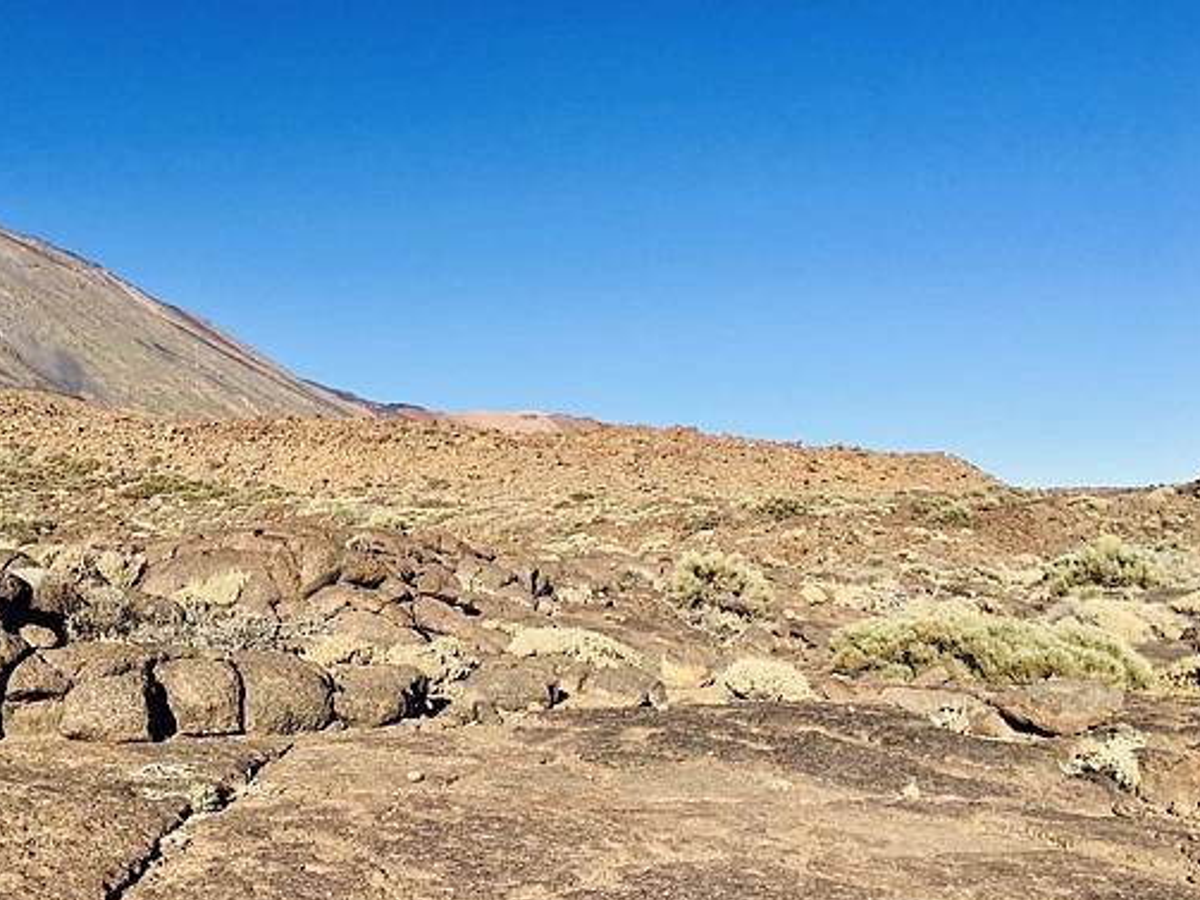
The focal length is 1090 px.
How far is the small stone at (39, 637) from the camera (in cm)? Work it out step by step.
Opposite edges: (18, 631), (60, 642)
Actual span ≈ 33.2 cm
Apparent span = √((60 − 18)² + (642 − 631)²) = 43 px
Depth = focal length × actual span / apparent span = 1090 × 33.2 / 43 = 841.6 cm
